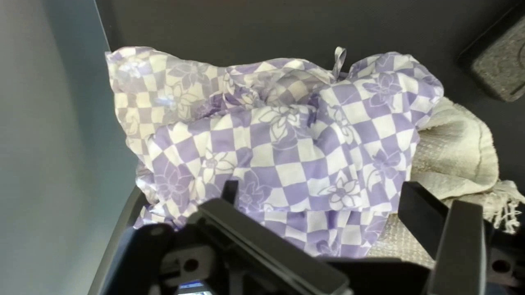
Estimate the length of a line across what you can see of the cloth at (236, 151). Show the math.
Actual span: about 22.9 cm
Edge pixels: (133, 151), (414, 152)
Span in pixels = sqrt((414 - 133)^2 + (152 - 151)^2) = 281 px
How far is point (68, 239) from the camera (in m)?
0.357
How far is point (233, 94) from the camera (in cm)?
22.1
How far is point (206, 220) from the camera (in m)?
0.111
